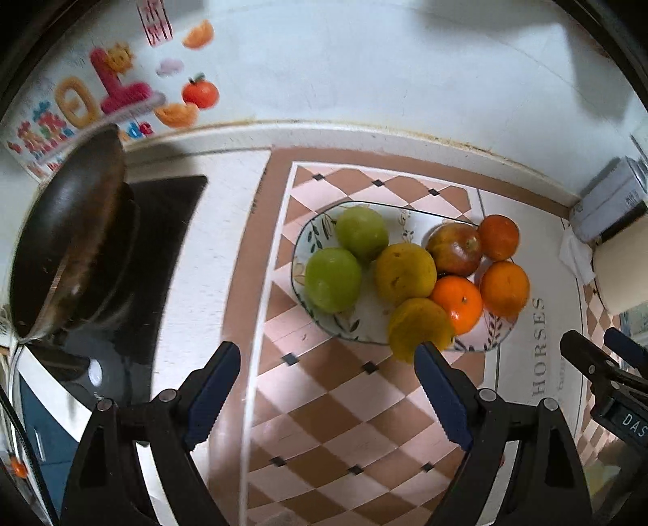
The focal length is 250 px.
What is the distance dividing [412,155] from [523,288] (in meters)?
0.25

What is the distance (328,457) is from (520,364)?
0.26 meters

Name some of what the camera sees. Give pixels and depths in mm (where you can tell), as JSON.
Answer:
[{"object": "patterned plate", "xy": [367, 324], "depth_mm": 247}, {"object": "dark wok", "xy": [69, 239]}, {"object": "red apple", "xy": [456, 247], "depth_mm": 222}]

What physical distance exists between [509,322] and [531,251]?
0.15m

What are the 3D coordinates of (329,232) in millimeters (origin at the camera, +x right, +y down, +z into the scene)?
(5, -47, 279)

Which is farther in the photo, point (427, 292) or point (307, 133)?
point (307, 133)

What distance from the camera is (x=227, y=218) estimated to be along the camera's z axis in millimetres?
307

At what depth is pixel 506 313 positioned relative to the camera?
21.5cm

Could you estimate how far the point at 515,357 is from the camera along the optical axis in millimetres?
237

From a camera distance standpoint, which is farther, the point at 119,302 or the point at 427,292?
the point at 119,302

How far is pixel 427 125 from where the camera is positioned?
286 mm

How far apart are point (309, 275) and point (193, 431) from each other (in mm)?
172

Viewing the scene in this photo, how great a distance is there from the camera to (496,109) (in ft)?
0.73

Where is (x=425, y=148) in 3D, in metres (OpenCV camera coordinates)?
(0.150, -0.188, 0.315)

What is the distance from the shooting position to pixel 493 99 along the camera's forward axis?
208 millimetres

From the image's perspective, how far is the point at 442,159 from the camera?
1.071 ft

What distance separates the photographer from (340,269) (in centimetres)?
21.8
